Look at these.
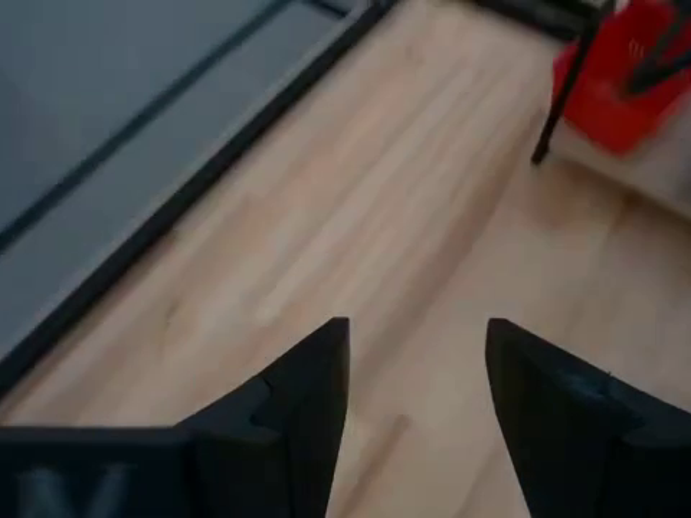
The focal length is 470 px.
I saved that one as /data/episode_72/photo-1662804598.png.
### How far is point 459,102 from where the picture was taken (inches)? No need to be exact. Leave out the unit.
22

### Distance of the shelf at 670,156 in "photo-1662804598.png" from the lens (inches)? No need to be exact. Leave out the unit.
18

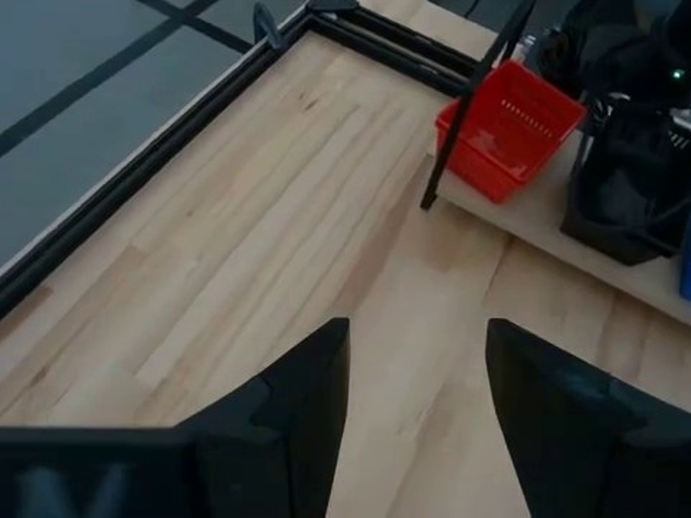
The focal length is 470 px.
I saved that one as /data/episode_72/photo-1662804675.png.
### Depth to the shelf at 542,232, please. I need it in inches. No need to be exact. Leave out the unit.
20

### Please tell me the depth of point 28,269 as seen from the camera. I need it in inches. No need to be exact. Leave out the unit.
18

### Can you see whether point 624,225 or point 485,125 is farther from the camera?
point 485,125

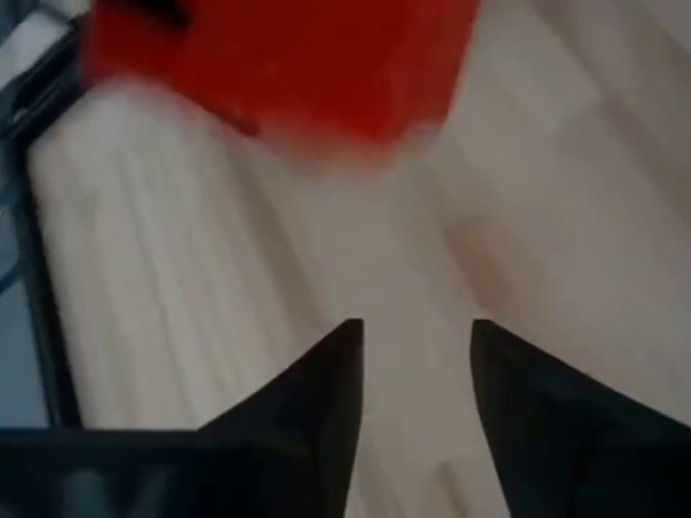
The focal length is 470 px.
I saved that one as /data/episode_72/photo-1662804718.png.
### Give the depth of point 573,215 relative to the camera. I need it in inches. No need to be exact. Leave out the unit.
11

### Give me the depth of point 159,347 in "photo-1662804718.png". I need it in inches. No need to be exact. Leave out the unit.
17

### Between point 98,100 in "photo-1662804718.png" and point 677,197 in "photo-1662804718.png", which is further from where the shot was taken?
point 98,100 in "photo-1662804718.png"

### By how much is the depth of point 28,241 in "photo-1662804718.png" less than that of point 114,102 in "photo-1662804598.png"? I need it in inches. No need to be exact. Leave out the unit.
56

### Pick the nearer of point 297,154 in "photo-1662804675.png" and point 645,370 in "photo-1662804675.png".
point 645,370 in "photo-1662804675.png"

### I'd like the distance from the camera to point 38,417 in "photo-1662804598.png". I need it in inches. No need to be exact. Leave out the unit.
17

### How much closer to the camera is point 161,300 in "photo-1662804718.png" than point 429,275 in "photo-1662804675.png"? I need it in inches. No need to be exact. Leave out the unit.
3

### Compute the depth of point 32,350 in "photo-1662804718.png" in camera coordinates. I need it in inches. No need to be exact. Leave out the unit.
19

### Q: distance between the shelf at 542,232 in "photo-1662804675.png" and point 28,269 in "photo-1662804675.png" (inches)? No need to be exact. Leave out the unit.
20

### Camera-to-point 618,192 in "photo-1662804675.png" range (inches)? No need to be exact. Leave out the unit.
18

